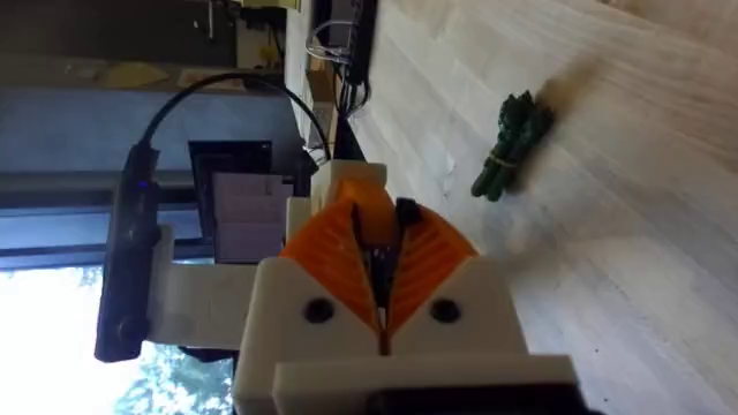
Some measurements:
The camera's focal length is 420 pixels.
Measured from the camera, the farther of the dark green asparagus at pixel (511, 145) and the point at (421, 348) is the dark green asparagus at pixel (511, 145).
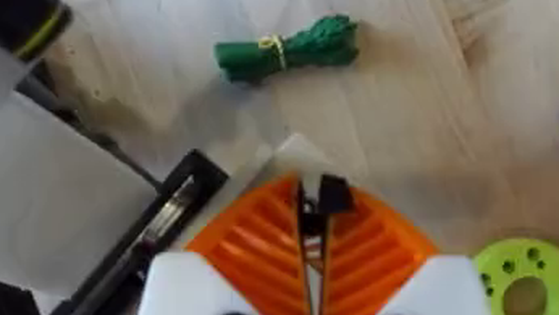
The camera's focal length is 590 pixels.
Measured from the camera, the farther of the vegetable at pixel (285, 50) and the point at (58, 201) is the vegetable at pixel (285, 50).
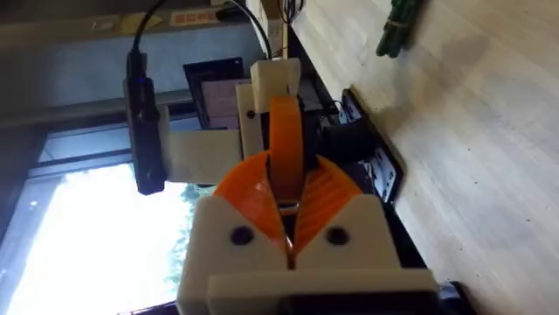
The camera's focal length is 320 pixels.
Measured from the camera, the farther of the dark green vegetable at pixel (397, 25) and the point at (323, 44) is the point at (323, 44).
